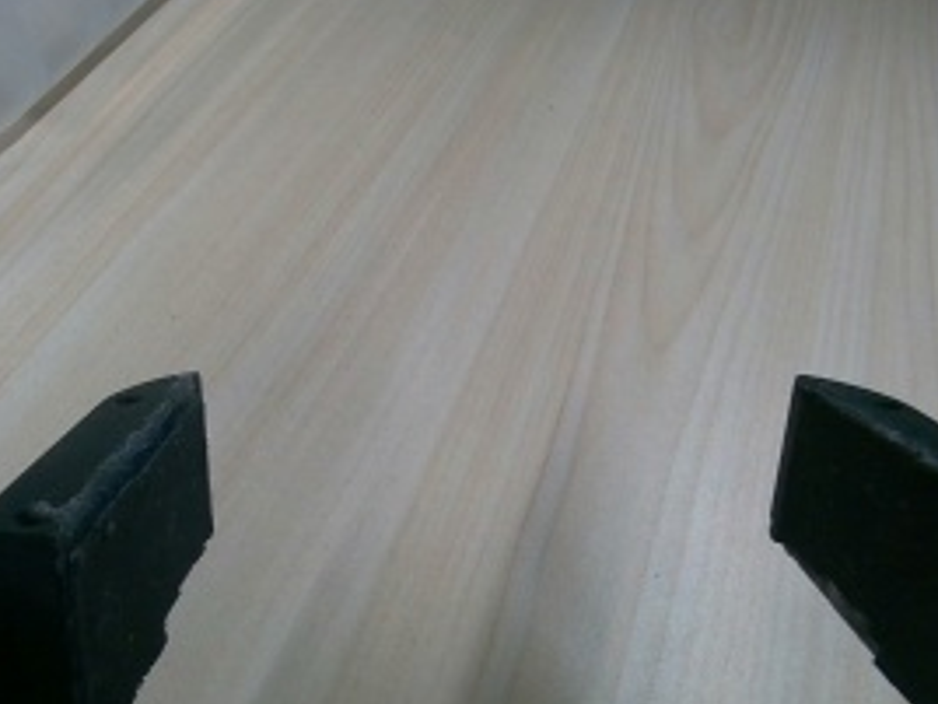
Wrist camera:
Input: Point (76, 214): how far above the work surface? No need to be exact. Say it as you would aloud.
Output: Zero millimetres
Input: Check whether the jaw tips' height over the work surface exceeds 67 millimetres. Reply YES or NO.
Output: NO
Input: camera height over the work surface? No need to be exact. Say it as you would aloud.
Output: One hundred thirty-four millimetres
